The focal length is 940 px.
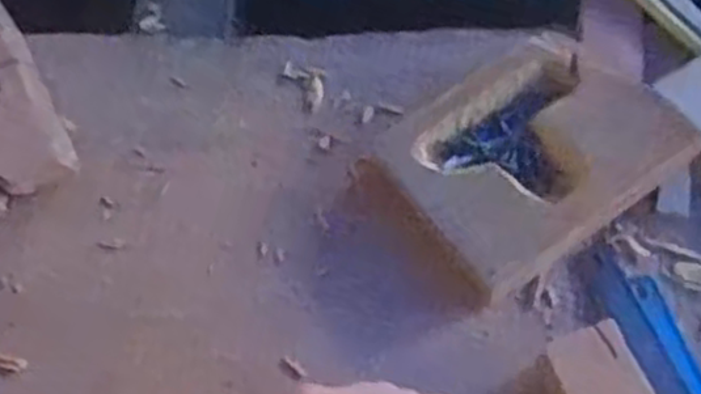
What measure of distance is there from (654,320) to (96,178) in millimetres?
298

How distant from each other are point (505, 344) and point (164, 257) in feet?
0.587

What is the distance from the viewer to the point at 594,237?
1.582 ft

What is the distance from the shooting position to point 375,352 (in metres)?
0.463

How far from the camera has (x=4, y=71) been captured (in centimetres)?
52.4

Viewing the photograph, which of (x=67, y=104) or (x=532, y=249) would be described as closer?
(x=532, y=249)

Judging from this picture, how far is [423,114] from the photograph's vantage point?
509 millimetres

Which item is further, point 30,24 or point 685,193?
point 30,24

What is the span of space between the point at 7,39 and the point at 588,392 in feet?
1.192

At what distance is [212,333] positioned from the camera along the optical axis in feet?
1.558

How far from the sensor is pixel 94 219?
1.645 ft

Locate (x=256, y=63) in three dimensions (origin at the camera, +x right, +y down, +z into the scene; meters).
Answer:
(-0.054, -0.077, 0.548)

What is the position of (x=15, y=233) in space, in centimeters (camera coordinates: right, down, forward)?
(-17.0, 1.8, 49.4)

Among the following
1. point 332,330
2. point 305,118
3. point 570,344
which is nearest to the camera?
point 570,344

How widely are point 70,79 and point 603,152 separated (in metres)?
0.299

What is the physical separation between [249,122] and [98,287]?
0.118m

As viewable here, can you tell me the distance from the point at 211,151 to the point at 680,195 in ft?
0.830

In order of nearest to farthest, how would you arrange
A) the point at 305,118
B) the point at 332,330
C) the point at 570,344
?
the point at 570,344 → the point at 332,330 → the point at 305,118

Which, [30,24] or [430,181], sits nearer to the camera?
[430,181]

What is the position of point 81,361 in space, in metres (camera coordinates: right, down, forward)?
(-0.129, 0.080, 0.469)

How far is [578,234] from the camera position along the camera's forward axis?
0.480 meters

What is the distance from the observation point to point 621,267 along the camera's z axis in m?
0.475

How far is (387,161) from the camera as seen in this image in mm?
504
